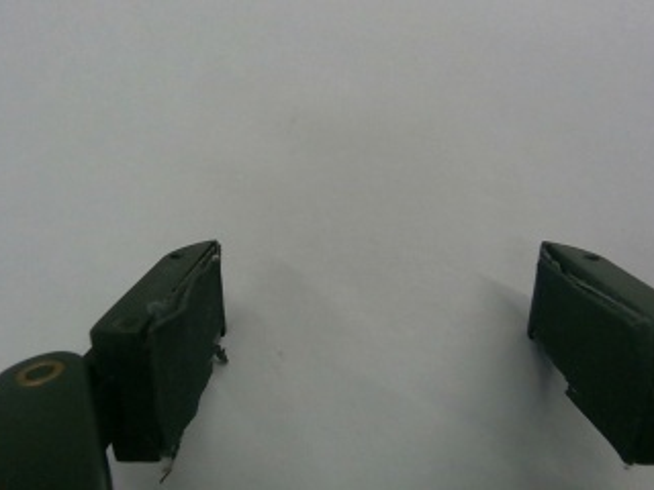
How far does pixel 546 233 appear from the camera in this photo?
0.120 m

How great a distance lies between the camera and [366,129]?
138mm

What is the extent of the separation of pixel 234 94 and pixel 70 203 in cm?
5.9

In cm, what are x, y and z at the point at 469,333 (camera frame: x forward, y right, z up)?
(10.7, 3.4, -2.2)

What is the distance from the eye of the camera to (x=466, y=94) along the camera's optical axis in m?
0.146

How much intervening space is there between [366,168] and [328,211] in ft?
0.062

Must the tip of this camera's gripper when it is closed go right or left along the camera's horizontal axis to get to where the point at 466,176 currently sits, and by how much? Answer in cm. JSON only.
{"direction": "right", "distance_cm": 2.9}

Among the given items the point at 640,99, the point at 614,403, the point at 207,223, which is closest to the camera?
the point at 614,403

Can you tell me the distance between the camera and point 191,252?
0.085 meters

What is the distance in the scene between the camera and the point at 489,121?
14.0 centimetres

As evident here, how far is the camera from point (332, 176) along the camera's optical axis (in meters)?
0.129

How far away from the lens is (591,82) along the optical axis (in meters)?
0.149

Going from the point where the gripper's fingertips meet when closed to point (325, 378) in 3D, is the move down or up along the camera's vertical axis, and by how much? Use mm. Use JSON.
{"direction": "down", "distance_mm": 24}

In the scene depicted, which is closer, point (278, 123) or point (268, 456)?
point (268, 456)

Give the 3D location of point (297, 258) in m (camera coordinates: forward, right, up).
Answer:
(0.117, -0.008, -0.003)

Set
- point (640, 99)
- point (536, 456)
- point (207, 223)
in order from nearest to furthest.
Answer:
1. point (536, 456)
2. point (207, 223)
3. point (640, 99)

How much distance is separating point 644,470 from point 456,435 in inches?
1.35

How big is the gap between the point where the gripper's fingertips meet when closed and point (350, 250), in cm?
1.0

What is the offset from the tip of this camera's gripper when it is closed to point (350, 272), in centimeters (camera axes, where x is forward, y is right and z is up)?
(0.2, -0.6, -0.1)

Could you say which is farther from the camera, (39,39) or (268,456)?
(39,39)

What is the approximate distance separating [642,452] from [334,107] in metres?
0.118

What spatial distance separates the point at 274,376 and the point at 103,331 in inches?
1.90

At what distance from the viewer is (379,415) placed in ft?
0.321

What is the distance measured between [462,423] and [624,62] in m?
0.142

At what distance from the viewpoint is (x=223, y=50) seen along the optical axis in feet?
0.514

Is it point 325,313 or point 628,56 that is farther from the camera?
point 628,56

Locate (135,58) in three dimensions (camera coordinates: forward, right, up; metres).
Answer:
(0.155, -0.066, 0.065)
